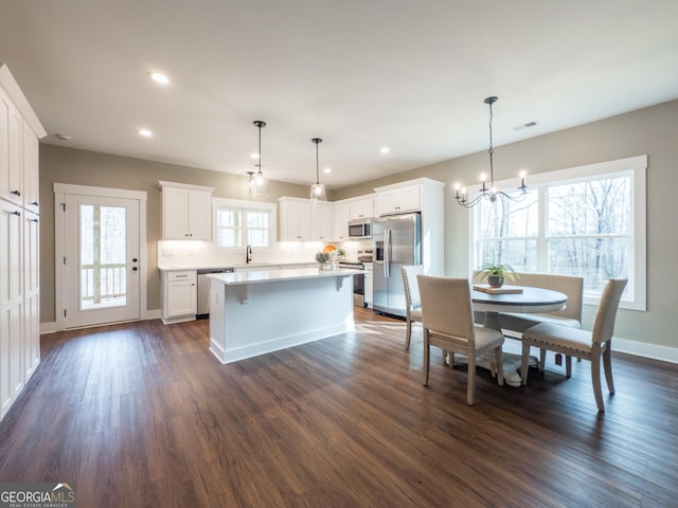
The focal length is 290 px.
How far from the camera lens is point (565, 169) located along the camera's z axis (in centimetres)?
377

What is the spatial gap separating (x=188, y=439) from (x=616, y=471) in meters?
2.50

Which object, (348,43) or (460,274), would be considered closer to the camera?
(348,43)

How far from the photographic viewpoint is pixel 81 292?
14.6 feet

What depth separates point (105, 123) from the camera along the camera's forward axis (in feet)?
11.6

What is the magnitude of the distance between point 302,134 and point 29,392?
3.78 metres

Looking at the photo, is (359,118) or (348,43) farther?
(359,118)

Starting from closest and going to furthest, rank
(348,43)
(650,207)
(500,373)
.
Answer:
(348,43), (500,373), (650,207)

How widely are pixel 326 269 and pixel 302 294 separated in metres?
0.50

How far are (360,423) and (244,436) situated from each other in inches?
30.9

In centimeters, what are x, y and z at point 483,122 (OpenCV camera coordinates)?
(175, -160, 354)

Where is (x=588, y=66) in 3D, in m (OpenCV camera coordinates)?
(2.10, -1.58, 2.47)

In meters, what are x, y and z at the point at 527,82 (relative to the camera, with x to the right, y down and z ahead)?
(1.73, -1.59, 2.70)

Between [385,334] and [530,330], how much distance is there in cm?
191

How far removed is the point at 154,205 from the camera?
5.05 m

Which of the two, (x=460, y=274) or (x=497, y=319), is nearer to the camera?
(x=497, y=319)

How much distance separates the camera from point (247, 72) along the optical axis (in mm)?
2539

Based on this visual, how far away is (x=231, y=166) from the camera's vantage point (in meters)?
5.38

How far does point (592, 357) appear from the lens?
221 centimetres

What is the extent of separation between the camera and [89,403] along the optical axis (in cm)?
231

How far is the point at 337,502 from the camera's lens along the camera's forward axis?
56.1 inches

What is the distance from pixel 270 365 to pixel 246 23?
2934 mm

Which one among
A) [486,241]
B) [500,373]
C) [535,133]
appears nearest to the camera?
[500,373]
